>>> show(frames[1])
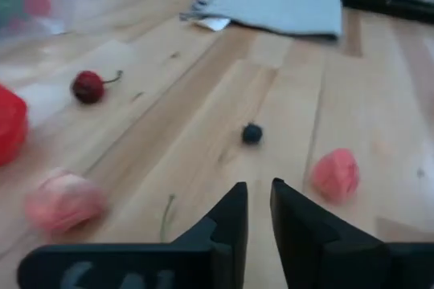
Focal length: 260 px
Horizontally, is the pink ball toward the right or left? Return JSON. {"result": "left"}
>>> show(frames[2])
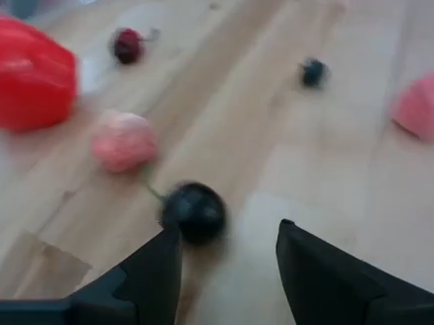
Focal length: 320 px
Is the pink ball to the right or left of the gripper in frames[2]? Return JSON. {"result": "right"}
